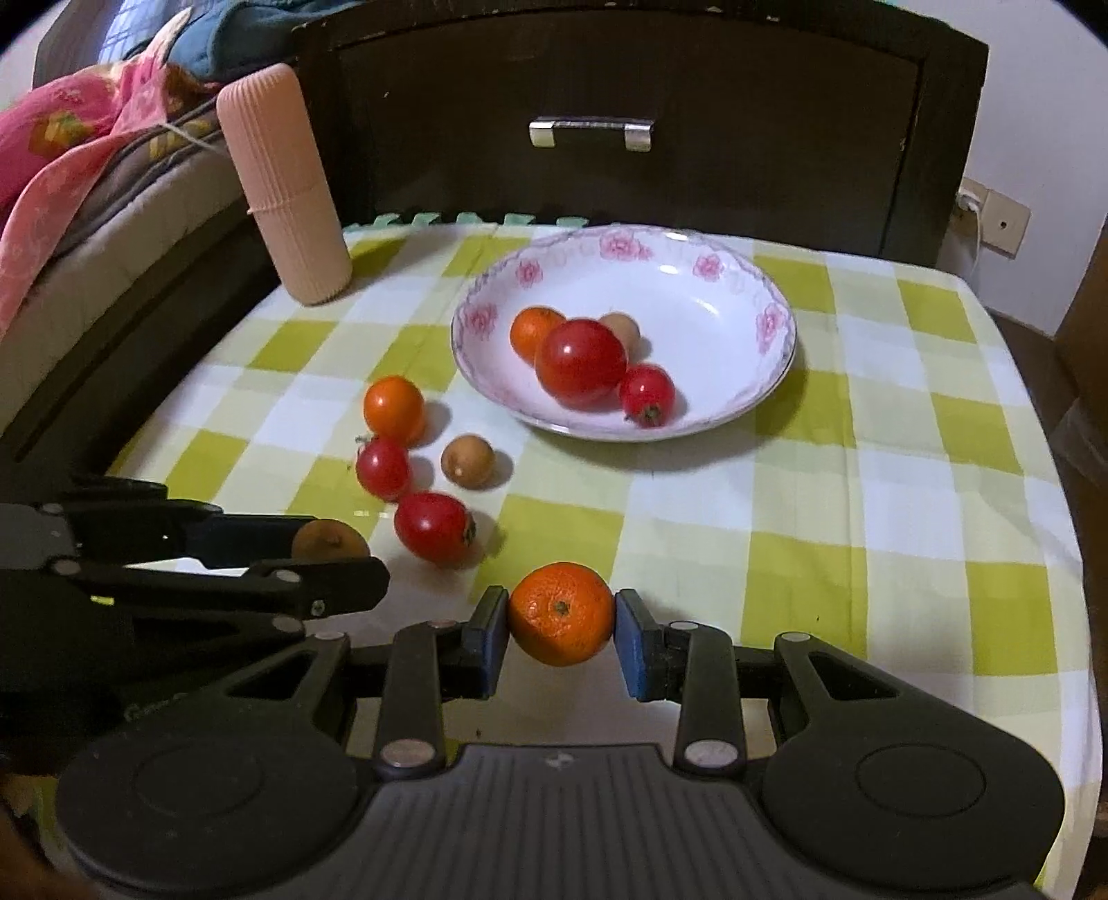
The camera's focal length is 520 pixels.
With x increasing rightward, is the step dx from the image centre to the yellow-green checked cloth located at x=883, y=511 positive? -> Yes.
If the pink ribbed cylinder located at x=263, y=113 rolls and bumps the red fruit located at x=579, y=361, does the red fruit located at x=579, y=361 get pushed right or left as the camera sees it? -> Right.
If the robot visits the pink ribbed cylinder located at x=263, y=113 first and then the red fruit located at x=579, y=361, which way does it travel between them, right or left? -> Right.
